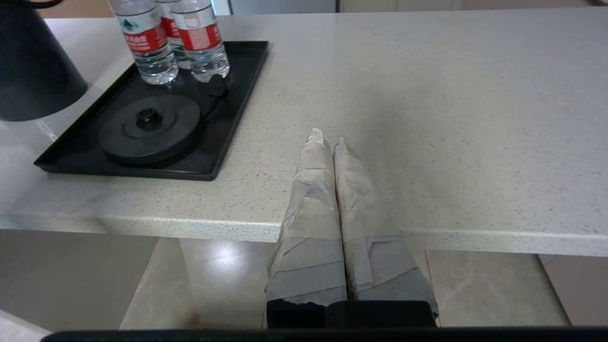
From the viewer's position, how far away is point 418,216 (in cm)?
30.4

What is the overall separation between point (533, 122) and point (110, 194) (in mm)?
517

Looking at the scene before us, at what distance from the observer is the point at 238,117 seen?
41.1 cm

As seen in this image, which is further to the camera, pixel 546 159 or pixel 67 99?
pixel 67 99

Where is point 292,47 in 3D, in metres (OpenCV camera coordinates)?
(-0.023, -0.218, 0.532)

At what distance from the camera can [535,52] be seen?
510 millimetres

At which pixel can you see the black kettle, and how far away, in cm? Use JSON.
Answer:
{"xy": [33, 71], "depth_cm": 44.0}

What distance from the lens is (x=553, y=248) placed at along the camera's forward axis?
29.6 cm

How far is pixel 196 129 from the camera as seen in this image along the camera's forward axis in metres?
0.387

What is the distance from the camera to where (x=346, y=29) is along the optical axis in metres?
0.576

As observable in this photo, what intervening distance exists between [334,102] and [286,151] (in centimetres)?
10.9

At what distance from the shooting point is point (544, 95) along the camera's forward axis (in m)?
0.424

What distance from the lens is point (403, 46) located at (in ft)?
1.719

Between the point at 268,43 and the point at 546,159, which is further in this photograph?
the point at 268,43

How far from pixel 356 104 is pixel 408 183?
0.476 feet

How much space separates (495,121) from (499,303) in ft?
3.187

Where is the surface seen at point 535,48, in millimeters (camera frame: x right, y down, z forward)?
(395, -214, 521)
